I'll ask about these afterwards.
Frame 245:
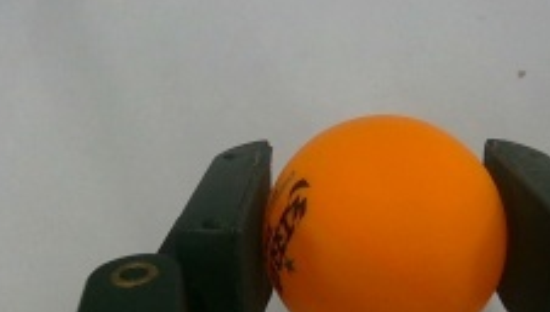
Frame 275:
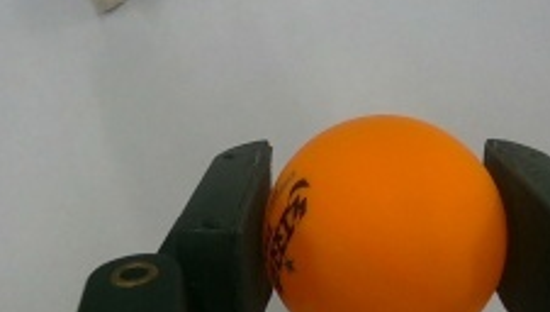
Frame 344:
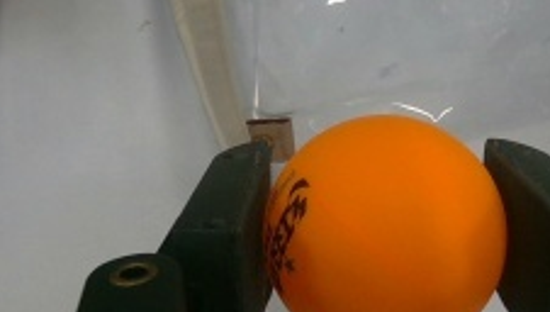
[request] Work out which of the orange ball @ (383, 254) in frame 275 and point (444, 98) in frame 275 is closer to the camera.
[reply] the orange ball @ (383, 254) in frame 275
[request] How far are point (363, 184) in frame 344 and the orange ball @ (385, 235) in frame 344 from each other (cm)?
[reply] 0.9 cm
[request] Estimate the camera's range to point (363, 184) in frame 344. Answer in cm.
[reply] 8.5 cm
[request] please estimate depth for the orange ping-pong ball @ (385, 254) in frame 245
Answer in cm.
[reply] 8.0 cm
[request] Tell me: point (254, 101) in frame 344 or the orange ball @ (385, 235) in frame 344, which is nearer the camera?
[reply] the orange ball @ (385, 235) in frame 344
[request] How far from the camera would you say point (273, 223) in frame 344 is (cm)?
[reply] 9.2 cm
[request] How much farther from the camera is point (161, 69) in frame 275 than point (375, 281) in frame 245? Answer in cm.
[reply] 11.9 cm
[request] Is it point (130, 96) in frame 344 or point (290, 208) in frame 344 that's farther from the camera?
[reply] point (130, 96) in frame 344
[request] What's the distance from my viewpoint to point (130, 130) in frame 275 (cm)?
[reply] 19.5 cm
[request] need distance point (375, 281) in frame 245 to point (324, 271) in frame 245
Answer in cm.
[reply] 0.8 cm
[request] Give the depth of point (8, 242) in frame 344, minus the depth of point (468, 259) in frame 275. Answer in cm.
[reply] 19.7 cm
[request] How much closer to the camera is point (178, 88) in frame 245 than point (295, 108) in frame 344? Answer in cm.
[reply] 8.7 cm
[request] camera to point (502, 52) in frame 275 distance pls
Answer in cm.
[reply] 16.7 cm
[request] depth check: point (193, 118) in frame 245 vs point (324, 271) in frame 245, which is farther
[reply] point (193, 118) in frame 245
